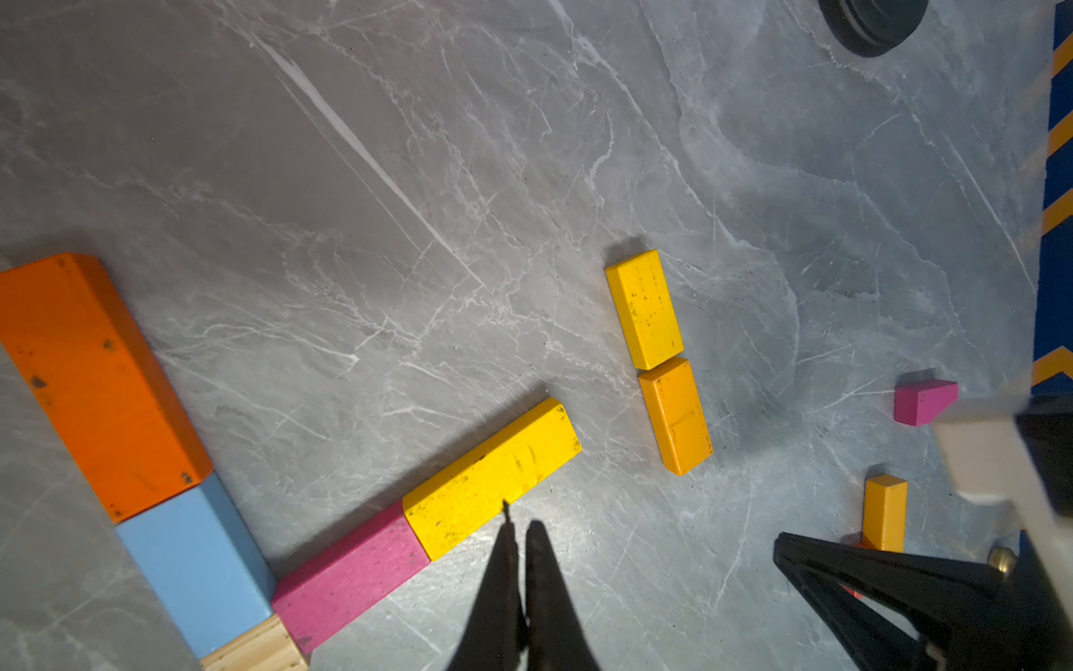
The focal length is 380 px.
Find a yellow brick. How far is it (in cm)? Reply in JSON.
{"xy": [493, 476], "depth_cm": 18.9}
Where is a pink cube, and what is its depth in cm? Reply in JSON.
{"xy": [923, 401], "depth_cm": 31.6}
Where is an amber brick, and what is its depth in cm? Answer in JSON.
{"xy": [677, 415], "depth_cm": 22.6}
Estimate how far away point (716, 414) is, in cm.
25.6
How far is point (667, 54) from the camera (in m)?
0.227
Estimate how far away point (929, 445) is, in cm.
34.7
